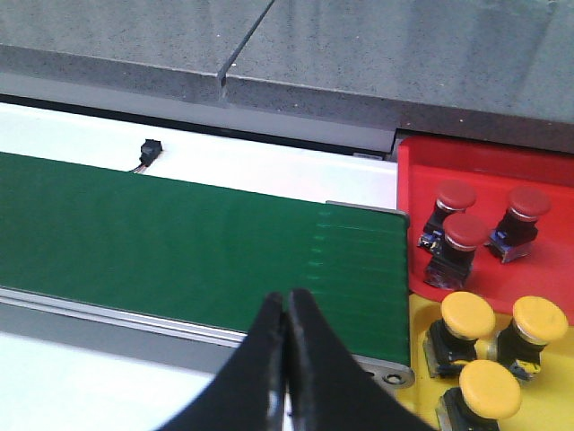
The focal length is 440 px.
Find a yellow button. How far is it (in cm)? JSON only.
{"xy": [491, 390], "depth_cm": 28.4}
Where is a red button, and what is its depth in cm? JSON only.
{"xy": [455, 193], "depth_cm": 42.0}
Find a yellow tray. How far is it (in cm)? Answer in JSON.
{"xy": [547, 409], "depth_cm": 35.0}
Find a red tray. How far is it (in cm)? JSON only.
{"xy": [493, 168], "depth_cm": 55.7}
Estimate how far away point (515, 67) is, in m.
0.585
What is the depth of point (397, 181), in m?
0.506
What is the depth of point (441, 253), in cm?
40.7
